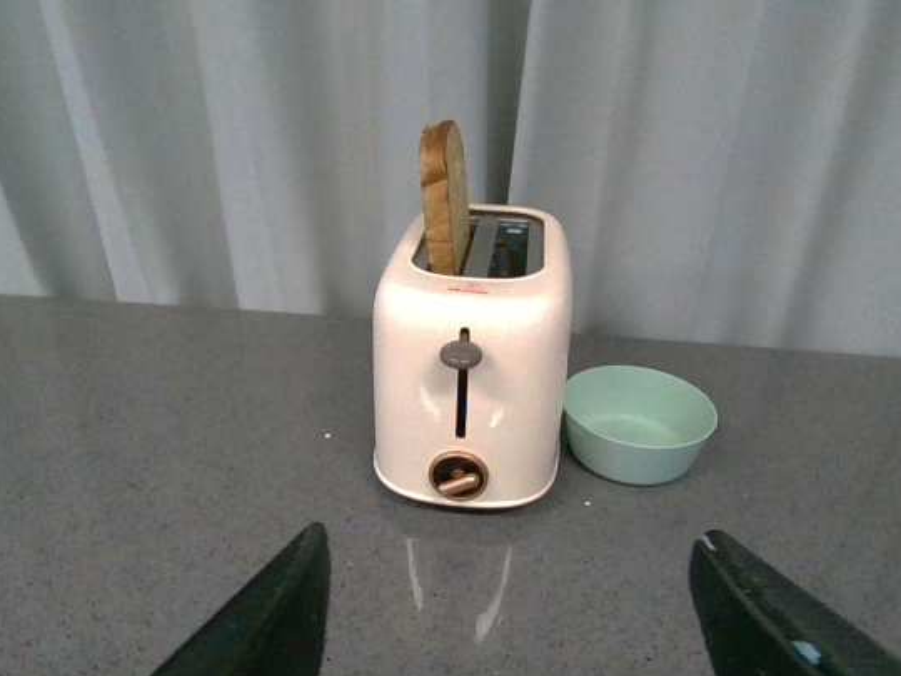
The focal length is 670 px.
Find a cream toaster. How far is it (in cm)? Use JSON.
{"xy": [471, 346], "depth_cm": 36.4}
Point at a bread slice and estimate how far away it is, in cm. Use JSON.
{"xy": [444, 196], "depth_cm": 41.2}
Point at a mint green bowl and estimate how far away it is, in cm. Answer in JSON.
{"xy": [641, 424], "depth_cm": 56.7}
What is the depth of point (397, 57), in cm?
59.1
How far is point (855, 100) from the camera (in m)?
0.577
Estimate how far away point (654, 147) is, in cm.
61.6
